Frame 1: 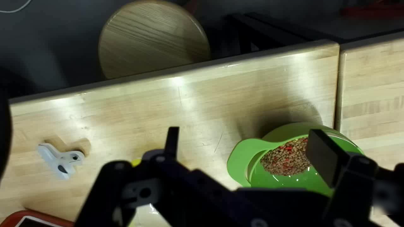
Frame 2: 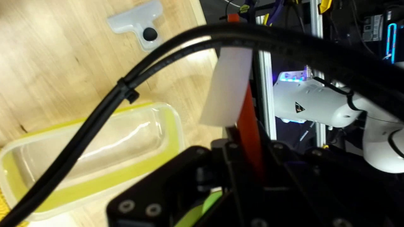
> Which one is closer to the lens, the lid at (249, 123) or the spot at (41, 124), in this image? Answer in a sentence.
The lid at (249, 123) is nearer.
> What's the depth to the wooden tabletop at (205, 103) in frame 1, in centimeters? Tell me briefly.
Around 41.0 centimetres.
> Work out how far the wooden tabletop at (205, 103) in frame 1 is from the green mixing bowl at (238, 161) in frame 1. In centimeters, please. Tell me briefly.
Best guess: 11.4 centimetres.
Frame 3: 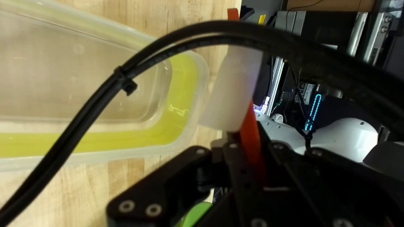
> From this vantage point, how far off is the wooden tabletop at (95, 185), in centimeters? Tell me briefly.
Estimated at 28.1 centimetres.
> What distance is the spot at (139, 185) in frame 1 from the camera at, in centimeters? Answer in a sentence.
The spot at (139, 185) in frame 1 sits about 11.1 centimetres away.
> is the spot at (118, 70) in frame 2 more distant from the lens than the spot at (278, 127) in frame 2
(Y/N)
N.
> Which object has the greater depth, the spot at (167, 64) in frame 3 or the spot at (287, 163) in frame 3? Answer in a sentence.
My answer is the spot at (167, 64) in frame 3.
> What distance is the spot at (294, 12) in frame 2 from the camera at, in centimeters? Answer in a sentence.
I'd say 79.6 centimetres.
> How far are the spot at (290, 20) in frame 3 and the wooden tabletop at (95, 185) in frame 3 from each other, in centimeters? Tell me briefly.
Around 255.4 centimetres, point to point.
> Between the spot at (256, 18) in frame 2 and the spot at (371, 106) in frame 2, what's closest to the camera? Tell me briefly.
The spot at (371, 106) in frame 2, I think.
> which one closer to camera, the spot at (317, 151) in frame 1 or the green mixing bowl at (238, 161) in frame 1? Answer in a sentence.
The spot at (317, 151) in frame 1 sits closer.
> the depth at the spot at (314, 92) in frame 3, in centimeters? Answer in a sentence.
It's roughly 115.7 centimetres from the lens.
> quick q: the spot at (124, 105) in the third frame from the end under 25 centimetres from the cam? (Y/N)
N.
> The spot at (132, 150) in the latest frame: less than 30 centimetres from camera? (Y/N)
Y.
